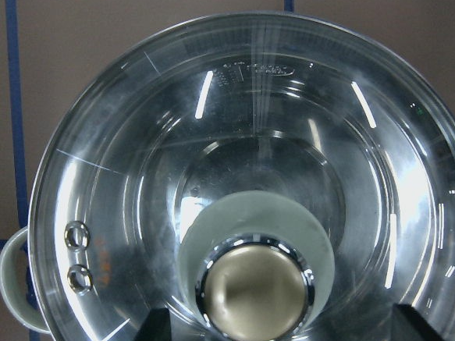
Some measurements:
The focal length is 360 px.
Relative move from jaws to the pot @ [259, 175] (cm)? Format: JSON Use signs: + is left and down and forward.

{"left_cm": 0.6, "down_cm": -4.9, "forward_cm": 13.0}

